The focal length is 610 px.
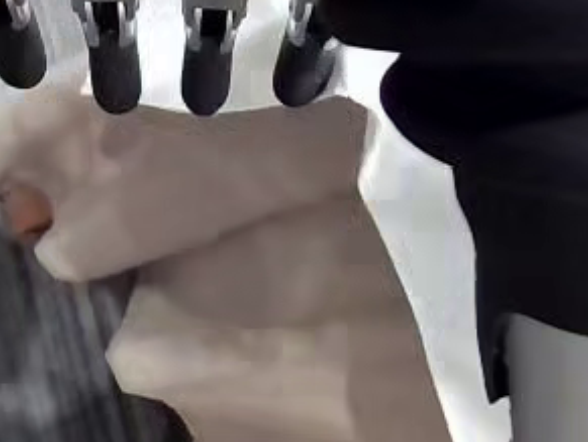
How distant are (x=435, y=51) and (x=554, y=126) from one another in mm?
13

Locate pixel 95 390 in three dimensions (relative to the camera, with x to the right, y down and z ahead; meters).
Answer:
(-0.195, 0.166, 0.591)

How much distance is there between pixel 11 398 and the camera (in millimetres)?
545

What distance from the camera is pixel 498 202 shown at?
0.228 feet

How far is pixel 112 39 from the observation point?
167 mm

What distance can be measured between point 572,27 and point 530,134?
1.2 cm

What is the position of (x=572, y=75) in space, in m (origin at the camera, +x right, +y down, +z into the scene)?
(0.024, -0.013, 0.056)

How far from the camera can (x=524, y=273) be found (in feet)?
0.24

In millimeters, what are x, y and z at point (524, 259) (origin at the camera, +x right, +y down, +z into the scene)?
(25, 4, 71)

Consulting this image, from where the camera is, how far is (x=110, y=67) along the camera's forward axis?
17.8cm

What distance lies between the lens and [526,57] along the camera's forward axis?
0.181 ft

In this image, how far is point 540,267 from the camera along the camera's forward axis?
71 mm

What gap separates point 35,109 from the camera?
47.8cm

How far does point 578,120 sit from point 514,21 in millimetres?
11

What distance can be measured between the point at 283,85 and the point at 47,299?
47.5 cm

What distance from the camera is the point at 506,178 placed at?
6.5 centimetres
